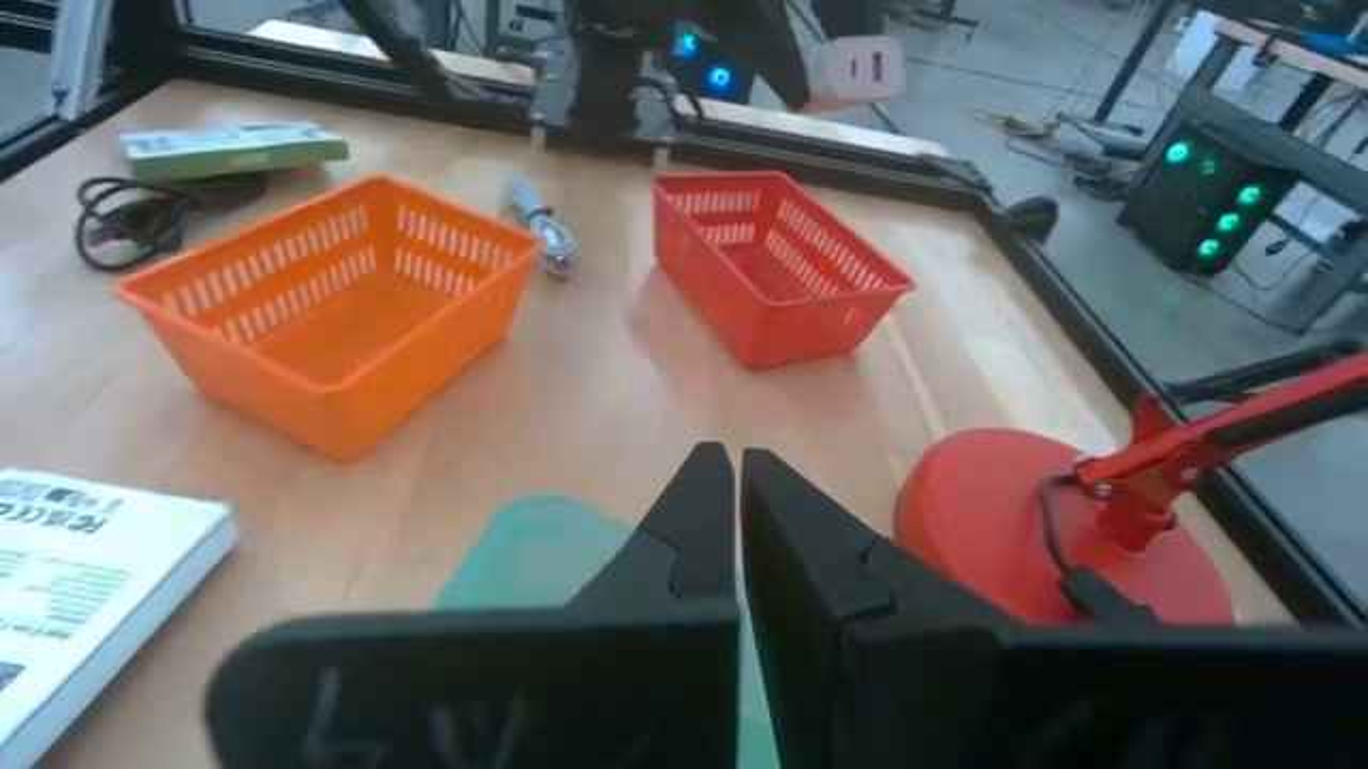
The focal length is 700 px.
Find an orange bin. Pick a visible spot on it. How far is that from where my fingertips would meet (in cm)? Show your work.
Where the fingertips would meet: at (749, 500), depth ≈ 10.9 cm
Orange bin: at (321, 317), depth ≈ 37.0 cm
Ahead = object depth - fingertip depth = 37.0 - 10.9 = 26.1 cm
Right of the fingertips ≈ -20.2 cm
Down from the fingertips ≈ -5.3 cm
Total distance = √(ahead² + right² + down²) = √(26.1² + (-20.2)² + (-5.3)²) = 33.4 cm
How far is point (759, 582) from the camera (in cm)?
8.9
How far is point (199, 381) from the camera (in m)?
0.30
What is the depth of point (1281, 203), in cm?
309.4
